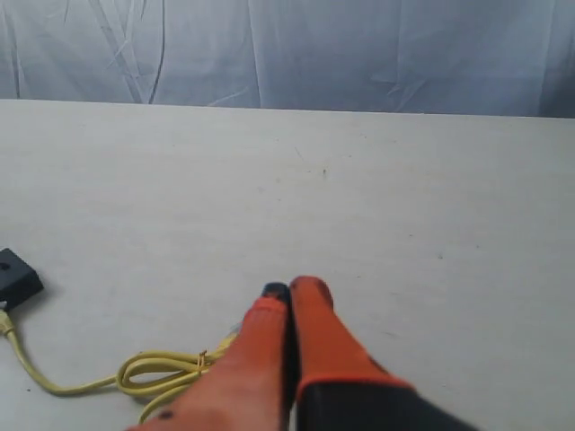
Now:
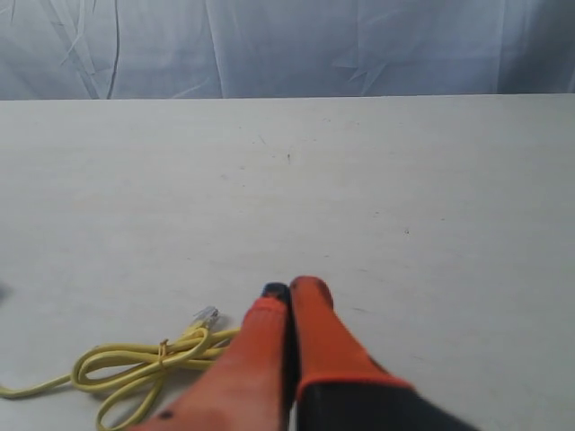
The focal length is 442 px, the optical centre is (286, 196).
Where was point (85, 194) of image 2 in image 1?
[130, 199]
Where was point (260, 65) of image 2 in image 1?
[298, 77]
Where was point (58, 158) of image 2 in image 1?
[105, 162]
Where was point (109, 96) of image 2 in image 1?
[151, 100]
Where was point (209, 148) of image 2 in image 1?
[247, 159]
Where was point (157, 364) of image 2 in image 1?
[196, 373]
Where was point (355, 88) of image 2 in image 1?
[392, 103]
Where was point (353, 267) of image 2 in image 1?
[385, 289]
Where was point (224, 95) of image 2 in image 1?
[262, 105]
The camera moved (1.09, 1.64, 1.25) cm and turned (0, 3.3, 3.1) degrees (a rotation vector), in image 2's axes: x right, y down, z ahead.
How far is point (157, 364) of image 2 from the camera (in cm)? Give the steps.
Match in image 1: (196, 373)
Lens distortion: small
Corrected for the turn = (196, 373) rotated by (0, -3.3, -3.1) degrees = (179, 381)
Shift in x = 179 - 157 = 22 px
Pixels from centre = 179 - 286 = -107 px
Depth = (focal length × move right - pixels from centre × move ahead) / shift = (442 × 1.09 - (-107) × 1.25) / 22 = (481.78 - (-133.75)) / 22 = 615.53 / 22 = 28.0 cm
